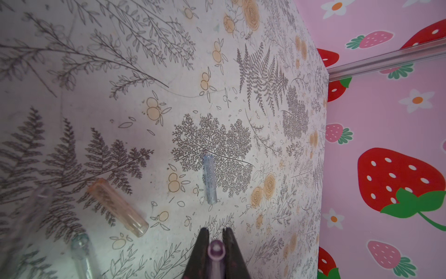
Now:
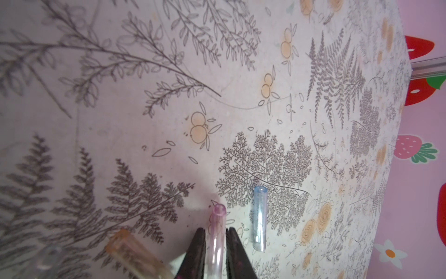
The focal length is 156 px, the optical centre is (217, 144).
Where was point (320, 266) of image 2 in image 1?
[273, 227]
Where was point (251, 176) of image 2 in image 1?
[200, 148]
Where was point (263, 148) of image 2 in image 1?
[208, 127]
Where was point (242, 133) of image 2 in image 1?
[188, 115]
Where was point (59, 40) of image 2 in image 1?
[47, 46]
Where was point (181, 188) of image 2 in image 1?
[143, 152]
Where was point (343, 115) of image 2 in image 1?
[273, 105]
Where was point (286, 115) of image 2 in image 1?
[224, 103]
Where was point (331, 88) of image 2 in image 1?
[259, 84]
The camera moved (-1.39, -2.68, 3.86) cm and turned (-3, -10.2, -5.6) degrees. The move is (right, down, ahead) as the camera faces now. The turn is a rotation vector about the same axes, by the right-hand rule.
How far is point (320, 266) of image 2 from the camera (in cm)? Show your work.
Match in image 1: (273, 227)
Lens distortion: small, but non-square pixels can throw off triangulation
Depth by eye ≈ 21.4 cm
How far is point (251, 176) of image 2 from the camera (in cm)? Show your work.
Match in image 1: (200, 148)
Lens distortion: small
Corrected for the turn = (200, 148) rotated by (3, 10.2, 5.6) degrees = (228, 140)
Disparity in y = 140 - 176 = -36 px
Pixels from centre = 140 - 144 = -4 px
Depth = (focal length × move down - pixels from centre × move ahead) / disparity = (156 × (-2.68) - (-4) × 3.86) / (-36) = (-418.08 - (-15.44)) / (-36) = -402.64 / (-36) = 11.2 cm
